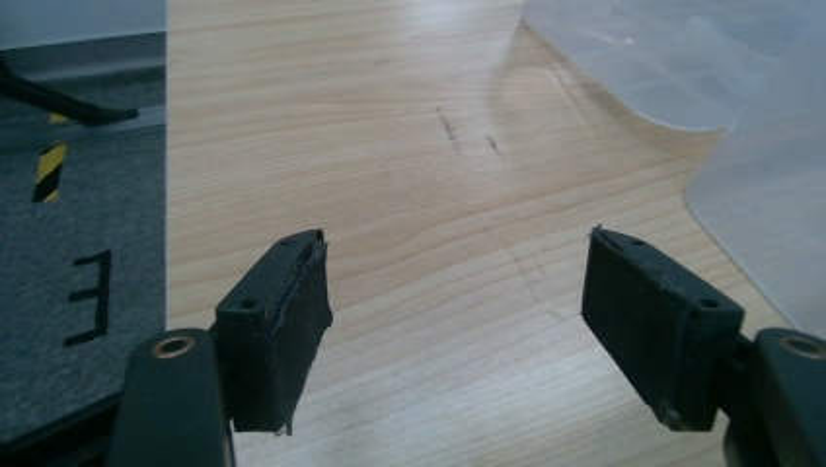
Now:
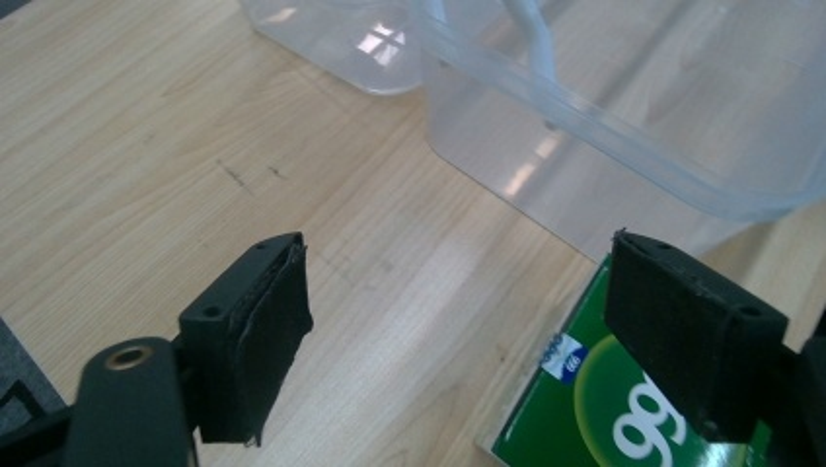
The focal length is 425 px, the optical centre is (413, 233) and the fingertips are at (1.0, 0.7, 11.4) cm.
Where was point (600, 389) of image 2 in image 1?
out of view
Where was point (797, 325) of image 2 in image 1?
out of view
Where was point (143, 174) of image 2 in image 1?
[359, 86]
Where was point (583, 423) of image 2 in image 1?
out of view
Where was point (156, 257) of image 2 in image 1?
[331, 160]
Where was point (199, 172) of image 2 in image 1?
[414, 108]
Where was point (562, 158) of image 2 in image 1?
out of view
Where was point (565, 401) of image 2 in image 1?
out of view
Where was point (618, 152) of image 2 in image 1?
out of view
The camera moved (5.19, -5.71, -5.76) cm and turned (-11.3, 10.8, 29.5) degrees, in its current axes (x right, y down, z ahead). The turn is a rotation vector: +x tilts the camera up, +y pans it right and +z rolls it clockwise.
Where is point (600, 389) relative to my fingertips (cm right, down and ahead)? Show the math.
Same point in image 1: out of view, so can't triangulate
Estimated depth ≈ 14.3 cm
Right of the camera = (x − centre x) × depth ÷ focal length = (600 − 413) × 14.3 ÷ 425 = 6.3 cm
Down from the camera = (y − centre y) × depth ÷ focal length = (389 − 233) × 14.3 ÷ 425 = 5.2 cm
Offset = (right, down, depth) − fingertips = (6.3, 5.2, 14.3) − (1.0, 0.7, 11.4) = (5.3, 4.5, 2.9) cm
Would closing now pinch that exact spot? no
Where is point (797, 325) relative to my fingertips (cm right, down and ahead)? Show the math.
Same point in image 1: out of view, so can't triangulate
Estimated depth ≈ 22.6 cm
Right of the camera ≈ 20.7 cm
Down from the camera ≈ 5.0 cm
Offset = (right, down, depth) − fingertips = (20.7, 5.0, 22.6) − (1.0, 0.7, 11.4) = (19.7, 4.3, 11.2) cm
Would closing now pinch that exact spot? no
